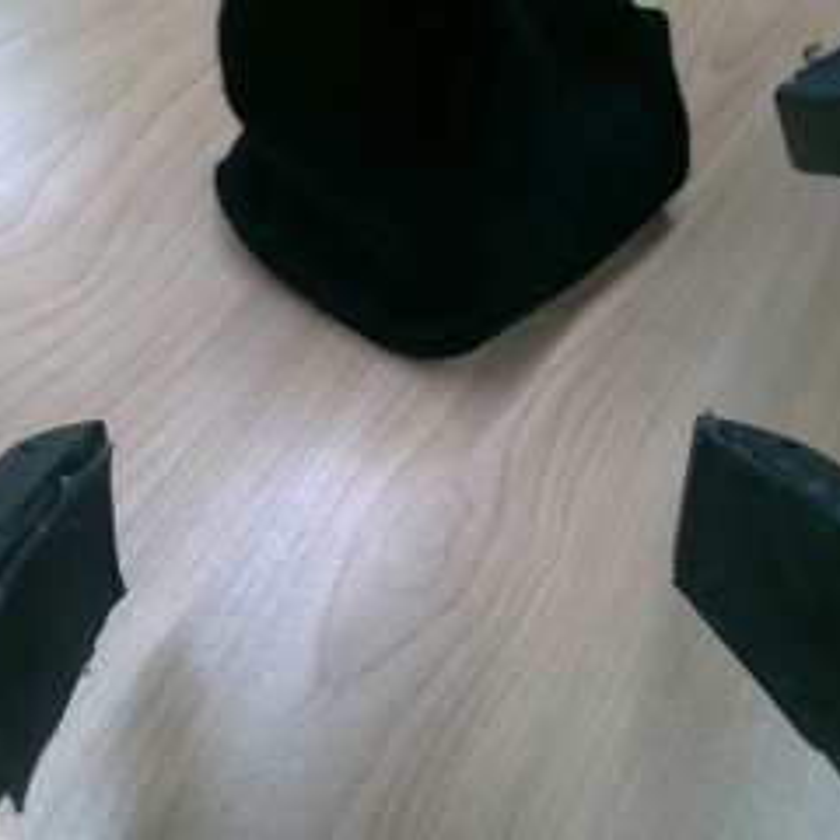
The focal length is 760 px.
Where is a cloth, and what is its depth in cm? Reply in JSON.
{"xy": [449, 169], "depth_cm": 14.9}
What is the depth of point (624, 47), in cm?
16.6
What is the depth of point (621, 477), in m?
0.15
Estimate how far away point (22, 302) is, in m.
0.17
